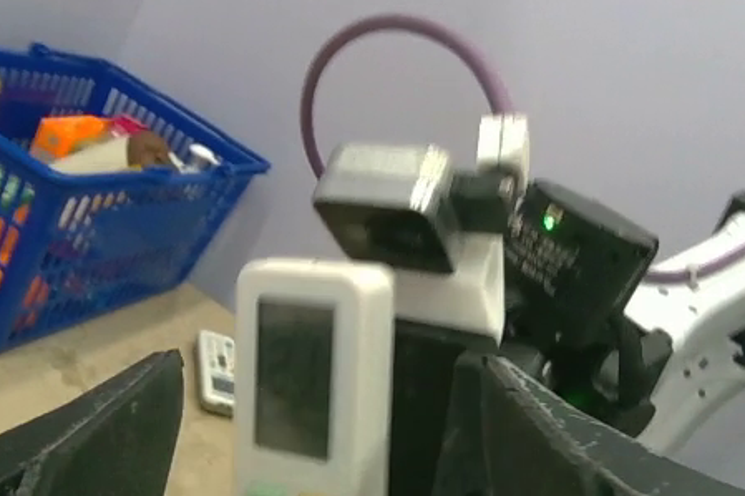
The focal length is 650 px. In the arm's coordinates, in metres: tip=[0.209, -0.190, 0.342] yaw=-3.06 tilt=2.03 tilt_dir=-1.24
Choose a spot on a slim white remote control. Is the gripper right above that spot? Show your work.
Slim white remote control: at (314, 319)
Going straight down, the gripper lands at: (328, 369)
Gap right in the image ≈ -0.009 m
Gap up in the image ≈ 0.003 m
Image right, in the arm's axes = (cos(yaw), sin(yaw)) = (cos(-3.06), sin(-3.06)) = (-0.997, -0.082)
Image up, in the arm's axes = (-sin(yaw), cos(yaw)) = (0.082, -0.997)
Move = gap right × image right + gap up × image up = -0.009 × (-0.997, -0.082) + 0.003 × (0.082, -0.997) = (0.009, -0.002) m
Goal = tip + move = (0.209, -0.190) + (0.009, -0.002) = (0.218, -0.192) m
Distance to move = √(0.009² + (-0.002)²) = 0.009 m
Lined up (within 0.02 m)? 0.009 < 0.02, so yes
